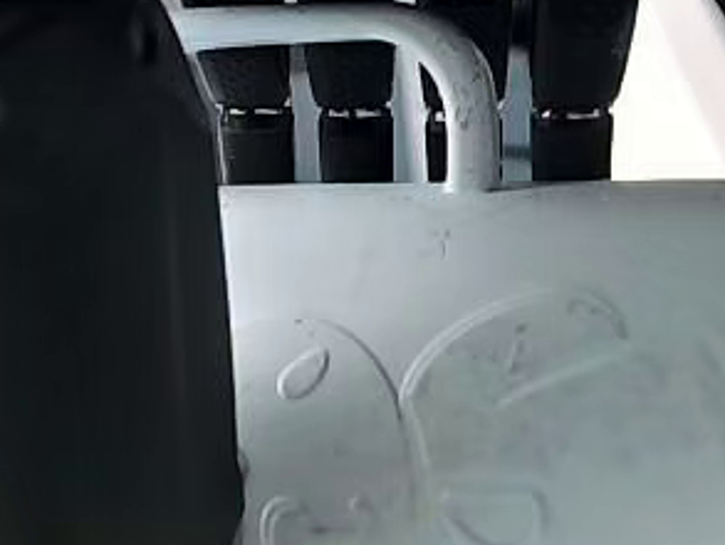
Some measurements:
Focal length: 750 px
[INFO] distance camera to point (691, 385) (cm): 8.2
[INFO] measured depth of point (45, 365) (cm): 5.2
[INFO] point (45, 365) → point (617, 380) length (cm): 5.8
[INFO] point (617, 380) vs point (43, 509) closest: point (43, 509)
